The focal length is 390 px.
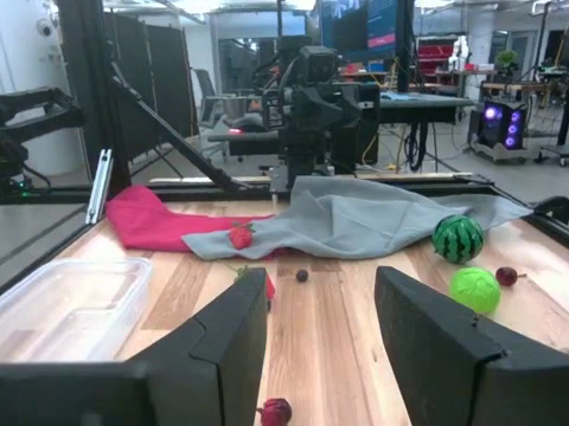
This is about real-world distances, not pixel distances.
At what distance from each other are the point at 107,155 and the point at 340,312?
54.9cm

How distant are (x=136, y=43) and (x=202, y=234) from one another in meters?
1.284

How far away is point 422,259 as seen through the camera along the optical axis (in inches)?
20.07

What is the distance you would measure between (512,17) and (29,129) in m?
5.456

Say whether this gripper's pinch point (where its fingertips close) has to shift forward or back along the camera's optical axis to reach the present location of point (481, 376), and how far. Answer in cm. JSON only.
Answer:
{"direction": "back", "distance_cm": 5.1}

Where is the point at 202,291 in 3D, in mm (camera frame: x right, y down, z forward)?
(-97, 92, 451)

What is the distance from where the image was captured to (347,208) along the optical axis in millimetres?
609

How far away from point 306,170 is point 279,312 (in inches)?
15.45

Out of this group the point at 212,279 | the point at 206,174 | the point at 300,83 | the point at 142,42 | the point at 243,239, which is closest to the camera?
the point at 212,279

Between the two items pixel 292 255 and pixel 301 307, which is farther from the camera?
pixel 292 255

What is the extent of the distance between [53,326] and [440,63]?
213.80 inches

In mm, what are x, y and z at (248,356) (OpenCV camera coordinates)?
(-7, 29, 76)

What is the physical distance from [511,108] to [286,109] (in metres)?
4.750

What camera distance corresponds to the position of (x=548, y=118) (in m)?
5.087

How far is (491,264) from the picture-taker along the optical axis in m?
0.495

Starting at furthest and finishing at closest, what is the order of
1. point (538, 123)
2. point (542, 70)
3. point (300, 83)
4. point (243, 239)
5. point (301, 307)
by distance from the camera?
point (538, 123)
point (542, 70)
point (300, 83)
point (243, 239)
point (301, 307)

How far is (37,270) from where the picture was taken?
0.486 metres

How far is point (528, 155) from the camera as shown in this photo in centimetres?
457.8

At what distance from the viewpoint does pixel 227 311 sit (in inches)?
3.01

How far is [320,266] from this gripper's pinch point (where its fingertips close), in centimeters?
39.5

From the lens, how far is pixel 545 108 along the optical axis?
493.9 cm

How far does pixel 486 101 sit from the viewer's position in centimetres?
469.8

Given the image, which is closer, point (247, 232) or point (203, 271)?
point (203, 271)

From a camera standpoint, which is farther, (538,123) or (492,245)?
(538,123)

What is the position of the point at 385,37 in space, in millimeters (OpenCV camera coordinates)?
(275, -478, 1045)

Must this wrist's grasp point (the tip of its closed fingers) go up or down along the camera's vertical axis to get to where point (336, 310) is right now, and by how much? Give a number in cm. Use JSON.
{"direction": "down", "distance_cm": 8.5}

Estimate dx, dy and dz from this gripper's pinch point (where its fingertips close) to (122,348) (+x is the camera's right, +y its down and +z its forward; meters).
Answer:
(-0.164, 0.109, 0.252)
